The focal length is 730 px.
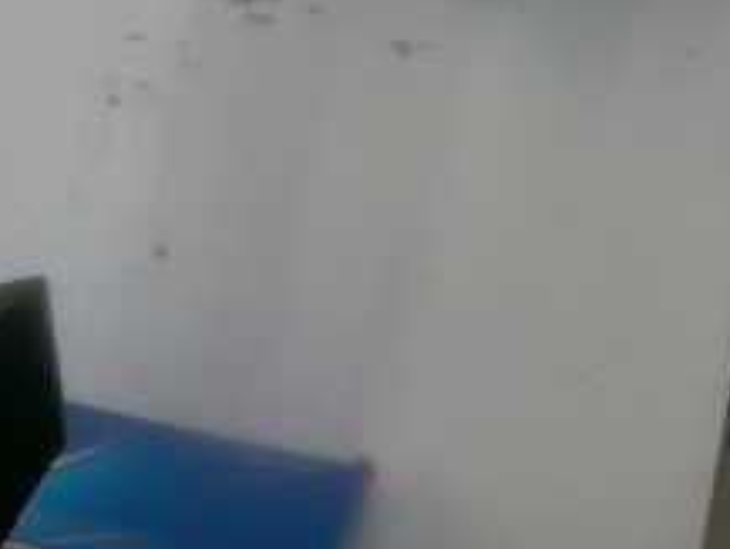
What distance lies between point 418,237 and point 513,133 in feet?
0.202

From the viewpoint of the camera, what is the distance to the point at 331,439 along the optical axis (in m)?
0.328

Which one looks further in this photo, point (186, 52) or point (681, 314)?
point (186, 52)

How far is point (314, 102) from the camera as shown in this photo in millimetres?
334

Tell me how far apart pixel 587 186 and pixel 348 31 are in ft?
0.418

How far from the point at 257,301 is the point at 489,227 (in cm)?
10.9

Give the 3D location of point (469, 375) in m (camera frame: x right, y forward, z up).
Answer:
(0.045, 0.325, -0.045)

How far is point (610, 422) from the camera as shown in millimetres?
320

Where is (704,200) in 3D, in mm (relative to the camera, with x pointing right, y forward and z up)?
(145, 321, 32)

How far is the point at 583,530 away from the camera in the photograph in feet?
1.045

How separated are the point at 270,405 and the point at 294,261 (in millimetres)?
67

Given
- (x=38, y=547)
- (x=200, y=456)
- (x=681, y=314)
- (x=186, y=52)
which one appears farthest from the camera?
(x=186, y=52)

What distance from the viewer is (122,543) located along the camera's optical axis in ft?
0.618

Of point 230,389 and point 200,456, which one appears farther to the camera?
point 230,389

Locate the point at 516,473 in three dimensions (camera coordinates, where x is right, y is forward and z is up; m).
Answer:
(0.065, 0.321, -0.087)

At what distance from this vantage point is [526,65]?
12.91 inches

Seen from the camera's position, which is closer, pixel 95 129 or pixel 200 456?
pixel 200 456

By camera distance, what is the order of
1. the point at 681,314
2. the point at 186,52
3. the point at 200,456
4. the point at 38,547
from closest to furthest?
the point at 38,547 < the point at 200,456 < the point at 681,314 < the point at 186,52

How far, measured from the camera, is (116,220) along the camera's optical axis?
13.37 inches

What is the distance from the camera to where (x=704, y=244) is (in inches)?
12.59

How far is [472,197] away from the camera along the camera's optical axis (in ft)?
1.074

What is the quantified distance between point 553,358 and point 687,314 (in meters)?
0.059

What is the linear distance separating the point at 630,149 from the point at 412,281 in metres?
0.110
